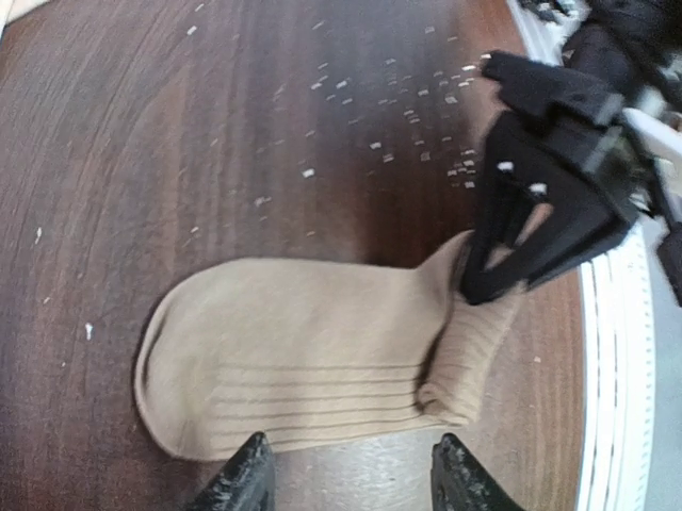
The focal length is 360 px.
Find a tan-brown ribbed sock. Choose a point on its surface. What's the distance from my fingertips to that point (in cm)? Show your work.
Where the fingertips would meet: pixel (354, 451), depth ≈ 9.3 cm
Tan-brown ribbed sock: pixel (304, 351), depth ≈ 13.9 cm
Forward = object depth − fingertip depth = 13.9 − 9.3 = 4.6 cm
Right of the fingertips ≈ -1.9 cm
Down from the fingertips ≈ -1.9 cm
Distance = √(forward² + right² + down²) = √(4.6² + (-1.9)² + (-1.9)²) = 5.3 cm
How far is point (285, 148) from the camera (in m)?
0.160
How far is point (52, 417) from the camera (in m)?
0.099
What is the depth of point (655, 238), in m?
0.295
